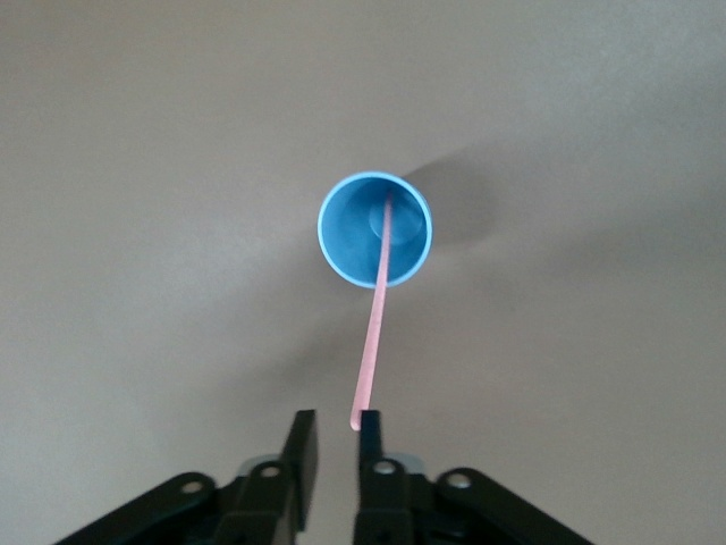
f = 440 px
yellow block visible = No
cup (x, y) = [346, 234]
